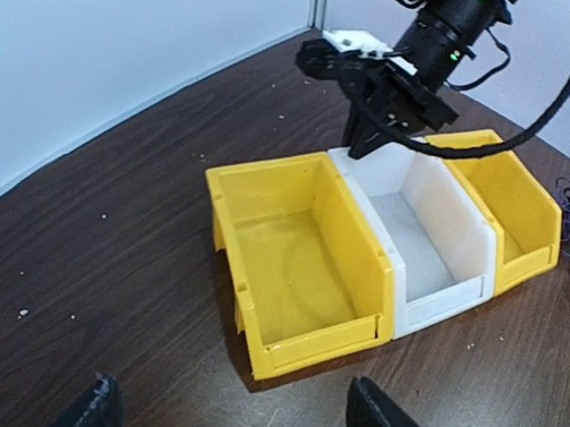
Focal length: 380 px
Could you work out how far sideways the hand has to go to line up with the white plastic bin located at (436, 237) (inches)? Just the number. Use signs: + is right.
+8.5

What's the remaining forward stroke to the yellow plastic bin located at (309, 265) (inches)? Just the number.
9.6

How much more must the gripper move forward for its fingers to be level with the white plastic bin located at (436, 237) (inches)? Just the number.
10.0

Checking alignment with the yellow plastic bin located at (309, 265): does the arm go left or right?
right

